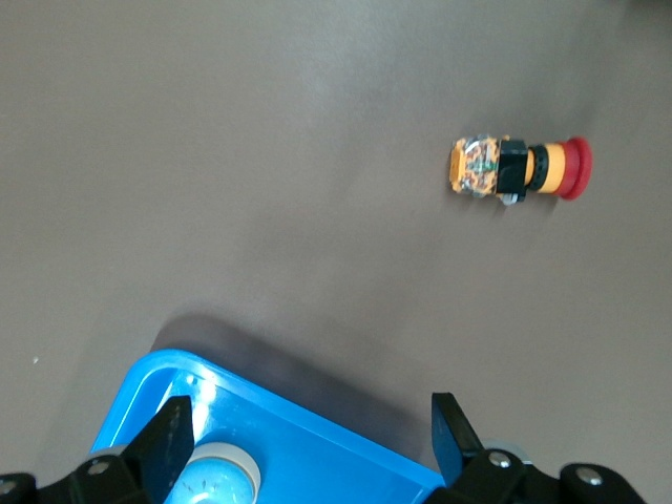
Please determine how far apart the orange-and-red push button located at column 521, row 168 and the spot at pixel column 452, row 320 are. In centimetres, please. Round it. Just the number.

12

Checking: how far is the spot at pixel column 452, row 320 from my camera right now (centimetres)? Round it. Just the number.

29

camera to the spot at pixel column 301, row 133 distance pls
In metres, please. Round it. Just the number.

0.27

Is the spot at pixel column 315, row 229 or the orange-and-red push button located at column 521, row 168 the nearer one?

orange-and-red push button located at column 521, row 168

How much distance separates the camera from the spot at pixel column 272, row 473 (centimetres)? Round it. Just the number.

32

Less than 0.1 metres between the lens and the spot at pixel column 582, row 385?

no

